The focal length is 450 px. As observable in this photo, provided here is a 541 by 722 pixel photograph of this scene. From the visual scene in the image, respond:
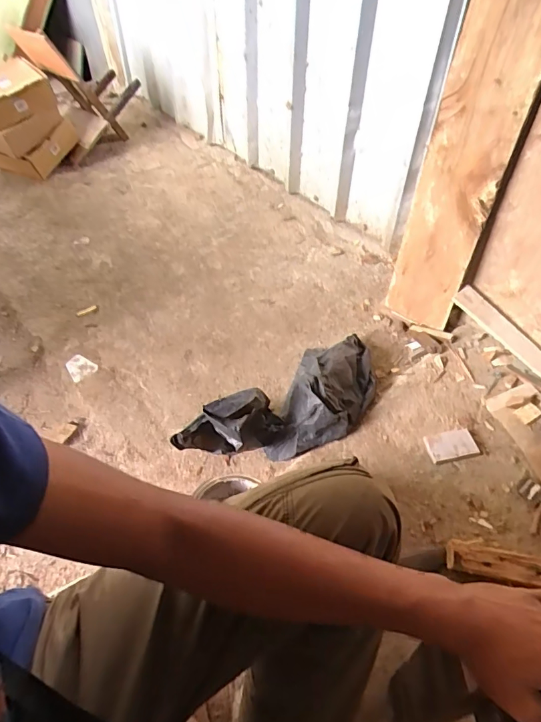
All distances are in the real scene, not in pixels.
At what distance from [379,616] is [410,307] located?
0.954m

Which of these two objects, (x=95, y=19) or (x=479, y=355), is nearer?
(x=479, y=355)

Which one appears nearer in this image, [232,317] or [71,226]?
[232,317]

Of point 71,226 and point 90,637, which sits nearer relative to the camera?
point 90,637

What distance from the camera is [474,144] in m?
0.954

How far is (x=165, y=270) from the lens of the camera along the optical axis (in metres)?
1.435

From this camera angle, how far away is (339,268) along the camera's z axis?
4.579 feet

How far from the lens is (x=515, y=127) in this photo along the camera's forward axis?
2.940ft

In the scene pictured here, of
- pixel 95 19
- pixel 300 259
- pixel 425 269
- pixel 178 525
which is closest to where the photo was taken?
pixel 178 525

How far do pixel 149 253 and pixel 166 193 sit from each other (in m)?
0.392

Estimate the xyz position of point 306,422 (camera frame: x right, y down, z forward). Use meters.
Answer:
(0.073, 0.125, 0.919)

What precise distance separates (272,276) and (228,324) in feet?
0.895

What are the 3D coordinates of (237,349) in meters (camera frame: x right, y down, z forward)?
(-0.087, -0.029, 1.177)

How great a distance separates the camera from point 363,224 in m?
1.515

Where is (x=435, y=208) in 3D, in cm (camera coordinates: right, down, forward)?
(38.7, -35.9, 105.5)

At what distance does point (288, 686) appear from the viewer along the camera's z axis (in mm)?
468

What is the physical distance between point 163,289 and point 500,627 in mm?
1192

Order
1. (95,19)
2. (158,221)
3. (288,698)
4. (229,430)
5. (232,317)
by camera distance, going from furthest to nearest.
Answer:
(95,19) → (158,221) → (232,317) → (229,430) → (288,698)

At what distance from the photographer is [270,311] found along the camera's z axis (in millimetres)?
1299

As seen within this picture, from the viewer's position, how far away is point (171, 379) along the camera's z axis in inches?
44.37

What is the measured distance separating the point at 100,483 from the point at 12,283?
4.211 ft

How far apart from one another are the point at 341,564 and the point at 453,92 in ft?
3.307

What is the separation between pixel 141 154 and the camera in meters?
1.992
